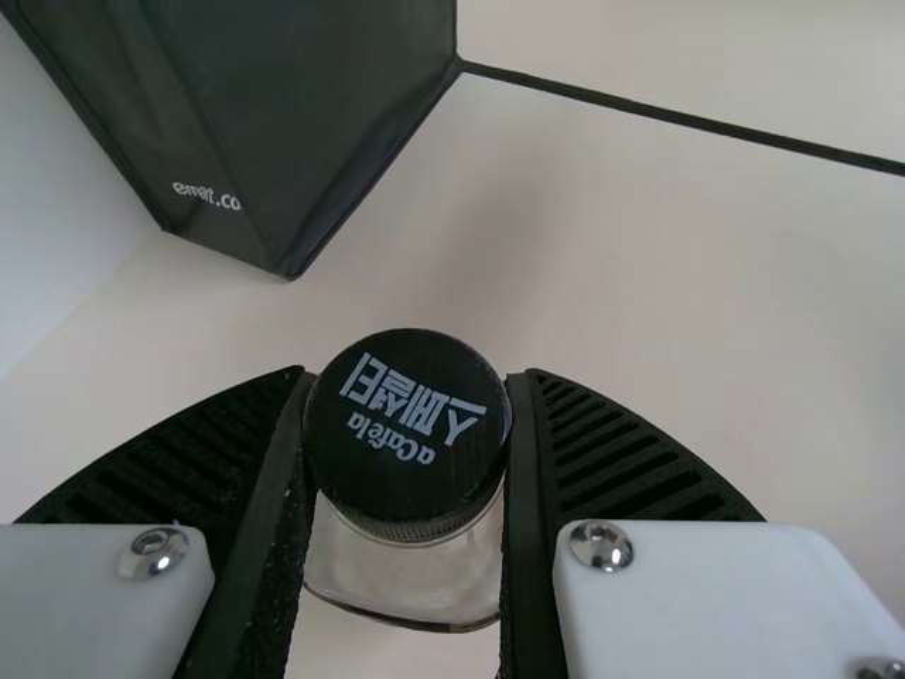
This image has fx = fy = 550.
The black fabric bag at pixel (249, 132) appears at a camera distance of 13 in.
